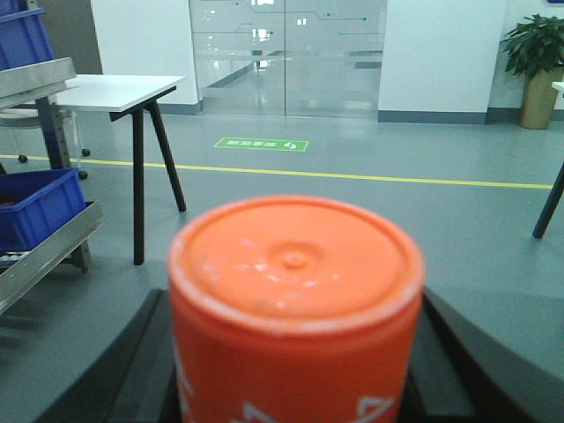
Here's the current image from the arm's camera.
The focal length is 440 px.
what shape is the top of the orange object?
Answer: it's round, with a small raised bump in the middle.
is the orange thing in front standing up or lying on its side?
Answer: it looks like it's standing upright.
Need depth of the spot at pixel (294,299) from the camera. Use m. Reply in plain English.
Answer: Somewhere near 0.07m.
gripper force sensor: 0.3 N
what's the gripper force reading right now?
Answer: 0.3 N
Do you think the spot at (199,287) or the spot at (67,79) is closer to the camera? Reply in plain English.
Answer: The spot at (199,287) is nearer.
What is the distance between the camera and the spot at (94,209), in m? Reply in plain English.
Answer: 1.71m or so.
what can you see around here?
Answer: an orange round-topped object, tables, blue bins, a potted plant, a green floor sign and glass panels
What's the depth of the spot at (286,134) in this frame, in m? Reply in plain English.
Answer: 3.88m or so.
